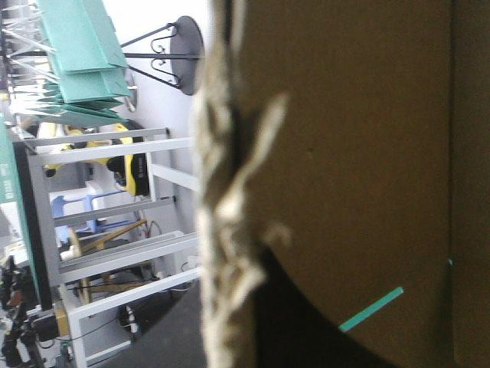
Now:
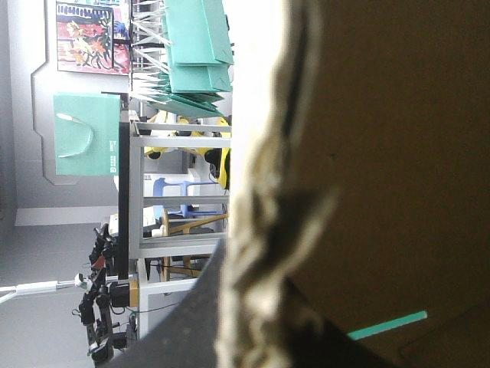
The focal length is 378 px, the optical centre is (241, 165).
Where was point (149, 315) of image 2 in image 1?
[83, 340]
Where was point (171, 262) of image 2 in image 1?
[90, 282]
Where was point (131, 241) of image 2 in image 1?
[49, 268]
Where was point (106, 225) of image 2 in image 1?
[11, 257]
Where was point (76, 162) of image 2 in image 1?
out of view
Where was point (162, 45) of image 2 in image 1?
[44, 53]
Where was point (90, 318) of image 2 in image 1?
[17, 359]
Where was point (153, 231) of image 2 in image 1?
[62, 254]
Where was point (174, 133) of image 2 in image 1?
[69, 145]
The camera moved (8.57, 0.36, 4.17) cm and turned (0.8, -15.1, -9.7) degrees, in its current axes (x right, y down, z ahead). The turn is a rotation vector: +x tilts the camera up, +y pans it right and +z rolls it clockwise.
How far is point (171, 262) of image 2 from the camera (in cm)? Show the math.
Same point in image 1: (90, 282)
Lens distortion: small
With the camera's turn undone = (90, 282) rotated by (-0.8, 15.1, 9.7) degrees = (180, 262)
Parallax in x = 180 − 171 = 9 px, too small to triangulate
Depth ≈ 380.8 cm
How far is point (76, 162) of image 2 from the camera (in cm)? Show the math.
Same point in image 1: out of view, so can't triangulate
Depth ≈ 219.5 cm
